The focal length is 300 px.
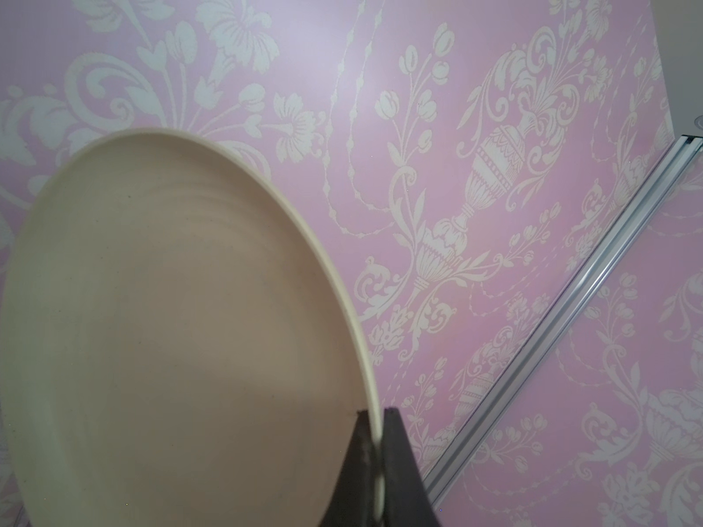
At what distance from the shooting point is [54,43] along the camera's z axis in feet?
0.60

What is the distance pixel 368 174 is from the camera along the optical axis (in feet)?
0.94

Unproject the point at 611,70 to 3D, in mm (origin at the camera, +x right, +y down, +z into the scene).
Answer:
(339, -236, 352)

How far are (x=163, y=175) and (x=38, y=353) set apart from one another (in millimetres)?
108

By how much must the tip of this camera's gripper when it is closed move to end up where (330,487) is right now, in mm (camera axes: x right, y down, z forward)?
(-15, 29, 18)

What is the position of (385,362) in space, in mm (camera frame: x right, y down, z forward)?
(49, 126, 404)

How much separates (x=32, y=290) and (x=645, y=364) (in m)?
0.67

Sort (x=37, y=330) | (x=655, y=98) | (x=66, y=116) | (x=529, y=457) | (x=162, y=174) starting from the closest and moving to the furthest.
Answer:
(x=162, y=174) < (x=37, y=330) < (x=66, y=116) < (x=655, y=98) < (x=529, y=457)

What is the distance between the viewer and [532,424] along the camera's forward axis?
0.51 meters

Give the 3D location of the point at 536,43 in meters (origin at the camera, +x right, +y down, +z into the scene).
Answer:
(0.199, -0.222, 0.298)

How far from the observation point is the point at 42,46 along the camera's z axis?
7.12 inches

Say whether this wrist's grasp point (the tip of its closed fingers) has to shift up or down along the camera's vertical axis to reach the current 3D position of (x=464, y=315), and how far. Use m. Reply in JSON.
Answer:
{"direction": "down", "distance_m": 0.024}

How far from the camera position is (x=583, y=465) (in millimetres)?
441

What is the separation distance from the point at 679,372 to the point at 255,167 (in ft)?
2.02

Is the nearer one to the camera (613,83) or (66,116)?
(66,116)

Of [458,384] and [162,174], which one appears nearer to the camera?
[162,174]

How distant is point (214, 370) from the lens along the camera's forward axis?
135 millimetres

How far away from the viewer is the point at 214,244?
12.3 cm

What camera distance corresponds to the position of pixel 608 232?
0.50 m

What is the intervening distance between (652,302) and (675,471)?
0.727 ft

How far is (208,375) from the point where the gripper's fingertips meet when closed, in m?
0.08

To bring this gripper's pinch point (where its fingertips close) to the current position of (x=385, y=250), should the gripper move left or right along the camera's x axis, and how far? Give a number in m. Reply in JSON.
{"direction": "right", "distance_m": 0.033}

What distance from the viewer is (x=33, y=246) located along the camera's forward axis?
138 millimetres

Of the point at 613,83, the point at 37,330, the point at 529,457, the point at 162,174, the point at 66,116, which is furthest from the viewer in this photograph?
the point at 529,457

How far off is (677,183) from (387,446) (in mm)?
702

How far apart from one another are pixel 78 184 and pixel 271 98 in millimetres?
146

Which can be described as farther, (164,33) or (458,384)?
(458,384)
